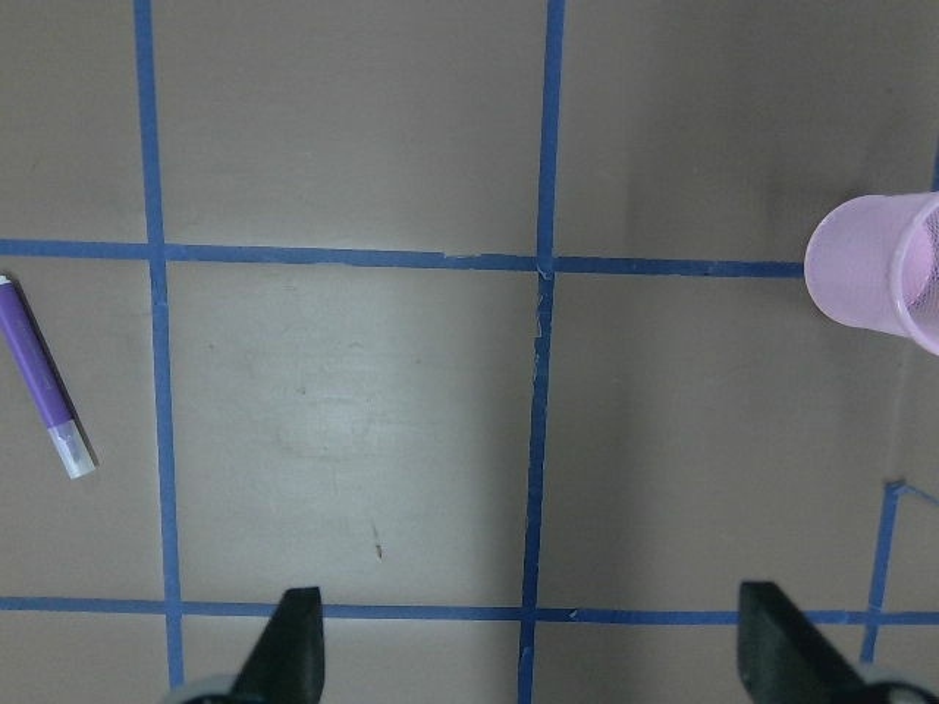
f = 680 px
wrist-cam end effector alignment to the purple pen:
left by 30 cm / up by 5 cm
